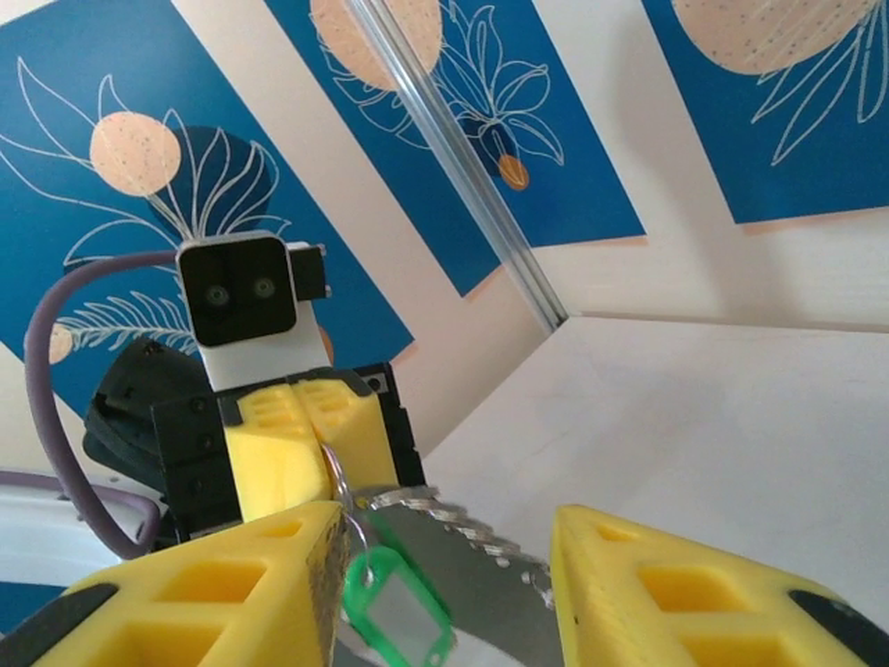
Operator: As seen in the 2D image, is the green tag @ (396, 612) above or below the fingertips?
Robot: Below.
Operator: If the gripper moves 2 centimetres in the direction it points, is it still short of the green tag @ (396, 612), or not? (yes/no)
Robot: Yes.
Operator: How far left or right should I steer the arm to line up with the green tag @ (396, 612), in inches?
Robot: Left: 0.6 inches.
